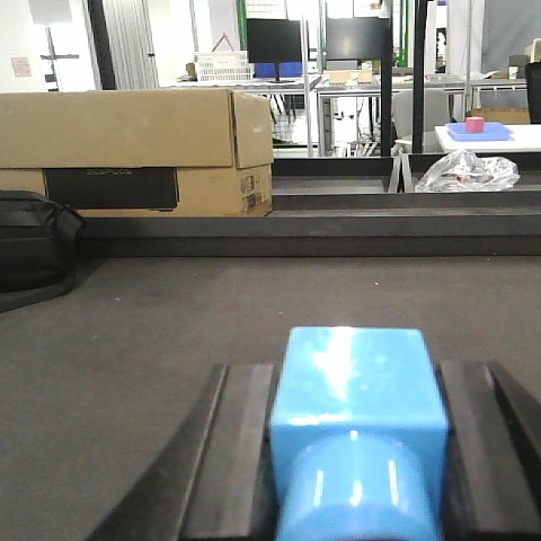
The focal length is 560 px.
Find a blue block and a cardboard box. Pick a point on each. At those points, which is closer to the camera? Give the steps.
Blue block: pixel (360, 427), depth ≈ 8.8 cm
Cardboard box: pixel (185, 151), depth ≈ 95.2 cm
Comparison: 8.8 < 95.2
Closer to the camera: blue block
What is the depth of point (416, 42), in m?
1.76
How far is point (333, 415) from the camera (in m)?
0.09
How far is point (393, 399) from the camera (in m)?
0.09
